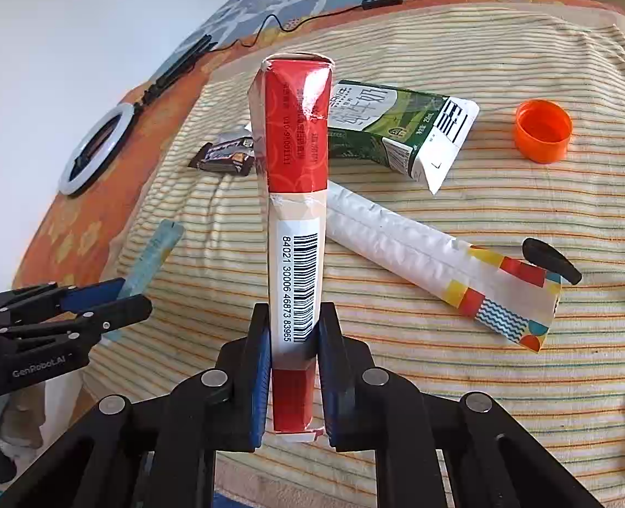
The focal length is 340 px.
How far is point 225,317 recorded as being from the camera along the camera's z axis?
0.247 meters

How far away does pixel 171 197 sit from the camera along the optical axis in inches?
13.95

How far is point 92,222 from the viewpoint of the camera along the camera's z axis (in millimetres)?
461

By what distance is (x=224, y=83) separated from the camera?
450 millimetres

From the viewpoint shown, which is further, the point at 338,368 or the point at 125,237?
the point at 125,237

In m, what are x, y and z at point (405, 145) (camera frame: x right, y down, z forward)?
(0.062, -0.070, 0.209)

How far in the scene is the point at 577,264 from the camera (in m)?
0.158

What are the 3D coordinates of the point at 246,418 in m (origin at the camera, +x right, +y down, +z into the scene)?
(-0.014, 0.037, 0.068)

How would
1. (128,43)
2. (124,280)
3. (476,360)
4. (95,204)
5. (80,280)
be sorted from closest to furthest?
1. (476,360)
2. (124,280)
3. (80,280)
4. (95,204)
5. (128,43)

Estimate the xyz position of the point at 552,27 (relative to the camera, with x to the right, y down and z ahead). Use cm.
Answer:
(27.5, -24.1, 23.9)

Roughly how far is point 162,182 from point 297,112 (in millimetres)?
364

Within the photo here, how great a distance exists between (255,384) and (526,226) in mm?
192

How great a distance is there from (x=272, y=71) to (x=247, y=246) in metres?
0.210

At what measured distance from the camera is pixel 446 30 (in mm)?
300

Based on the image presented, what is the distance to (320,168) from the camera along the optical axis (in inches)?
3.27

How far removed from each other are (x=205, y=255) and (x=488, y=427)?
0.864 feet

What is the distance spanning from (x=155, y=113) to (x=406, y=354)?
616 mm

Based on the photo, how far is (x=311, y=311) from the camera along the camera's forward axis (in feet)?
0.335

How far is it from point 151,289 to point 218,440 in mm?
264

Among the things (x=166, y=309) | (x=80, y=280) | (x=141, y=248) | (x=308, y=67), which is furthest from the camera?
(x=80, y=280)

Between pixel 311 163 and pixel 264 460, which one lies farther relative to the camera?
pixel 264 460

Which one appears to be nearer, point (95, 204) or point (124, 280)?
point (124, 280)

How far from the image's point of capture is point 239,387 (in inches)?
3.01
